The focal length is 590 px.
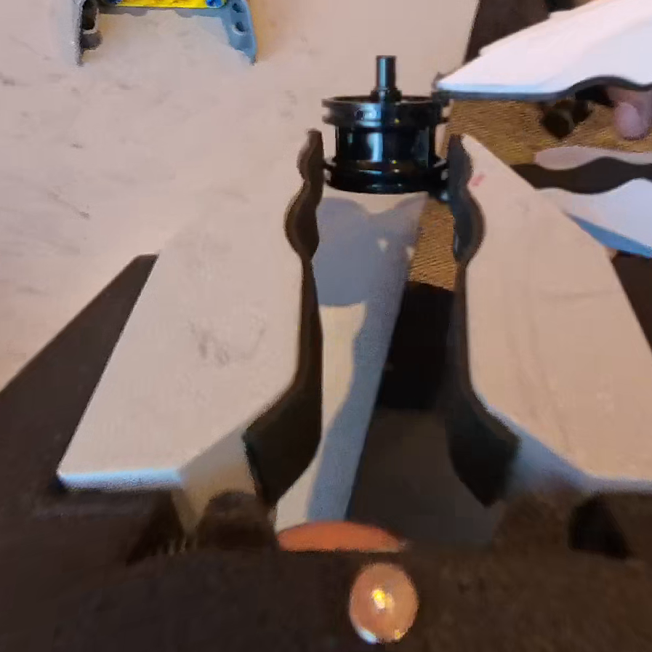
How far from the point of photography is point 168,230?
6.93 inches

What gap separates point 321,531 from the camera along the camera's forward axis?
0.163 m

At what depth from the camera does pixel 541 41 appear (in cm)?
12.0

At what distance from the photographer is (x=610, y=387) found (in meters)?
0.073

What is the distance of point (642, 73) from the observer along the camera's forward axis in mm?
121

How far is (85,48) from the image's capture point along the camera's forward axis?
18.1 centimetres

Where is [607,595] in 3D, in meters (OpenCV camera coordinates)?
(0.025, 0.022, 0.055)

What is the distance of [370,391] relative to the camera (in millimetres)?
179

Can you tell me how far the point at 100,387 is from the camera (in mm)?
80

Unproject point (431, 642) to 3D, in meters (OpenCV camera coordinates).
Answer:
(0.009, 0.024, 0.054)

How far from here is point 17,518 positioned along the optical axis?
69 millimetres
